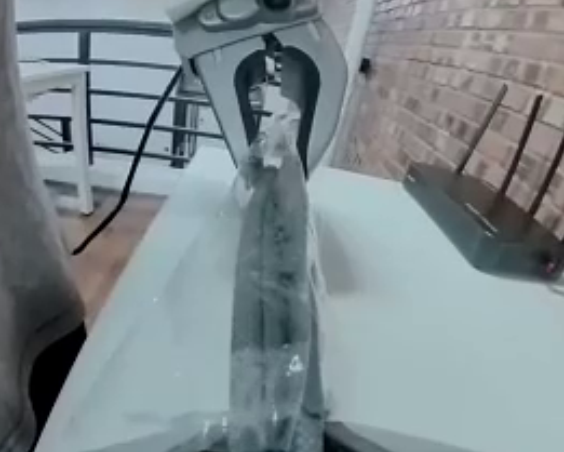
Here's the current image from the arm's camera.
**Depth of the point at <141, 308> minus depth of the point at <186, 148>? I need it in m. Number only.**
-1.819

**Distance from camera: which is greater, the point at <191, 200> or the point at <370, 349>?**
point at <191, 200>

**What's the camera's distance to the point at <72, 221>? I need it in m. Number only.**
1.593

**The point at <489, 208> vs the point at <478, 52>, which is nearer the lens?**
point at <489, 208>

